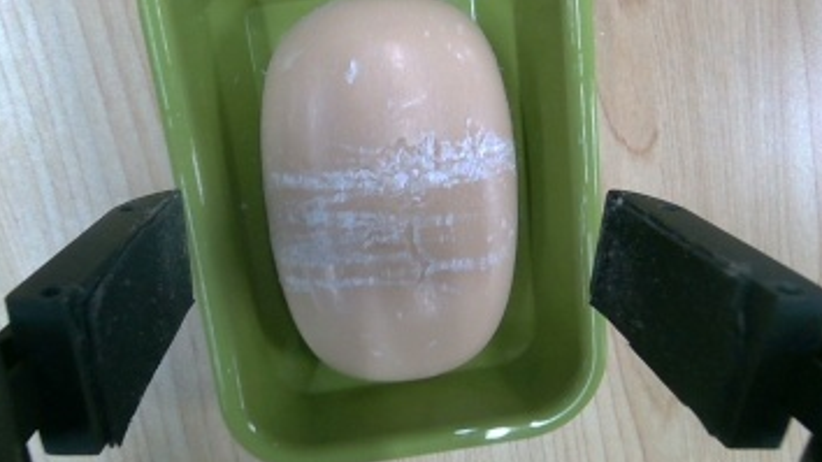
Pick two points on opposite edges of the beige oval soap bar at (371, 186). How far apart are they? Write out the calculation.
Actual size ≈ 5.3 cm
Edge pixels: (266, 194), (514, 176)
Size in pixels = √((514 − 266)² + (194 − 176)²) = 249 px
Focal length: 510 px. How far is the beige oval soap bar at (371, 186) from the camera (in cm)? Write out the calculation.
Depth = focal length × actual size ÷ size in pixels = 510 × 5.3 ÷ 249 = 10.9 cm
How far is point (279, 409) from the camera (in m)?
0.117
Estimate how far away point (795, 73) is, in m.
0.141
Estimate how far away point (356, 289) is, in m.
0.108
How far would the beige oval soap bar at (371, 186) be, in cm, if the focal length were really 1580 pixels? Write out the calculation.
Depth = focal length × actual size ÷ size in pixels = 1580 × 5.3 ÷ 249 = 33.6 cm
